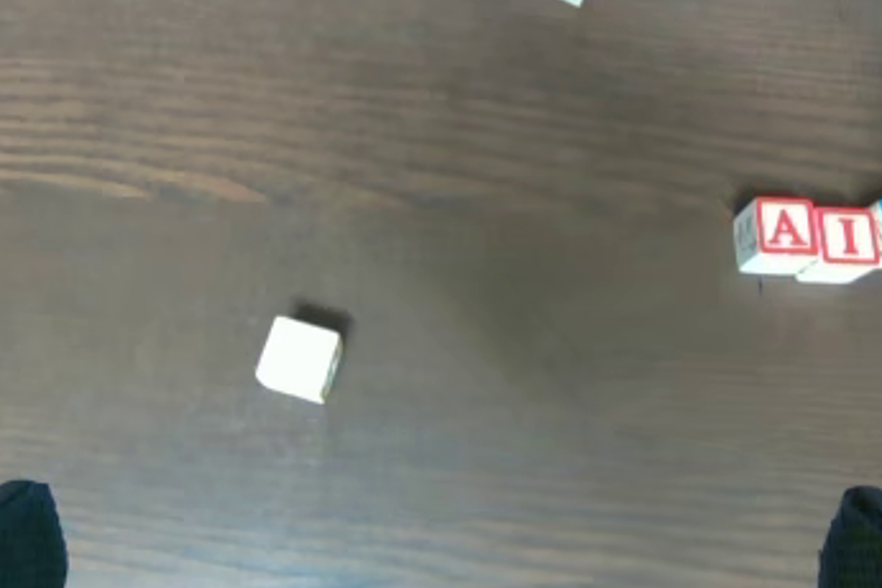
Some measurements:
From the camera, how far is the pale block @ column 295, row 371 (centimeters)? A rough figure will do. 38 cm
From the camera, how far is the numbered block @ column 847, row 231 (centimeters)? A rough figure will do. 41 cm
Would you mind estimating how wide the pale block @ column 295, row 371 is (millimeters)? 33 mm
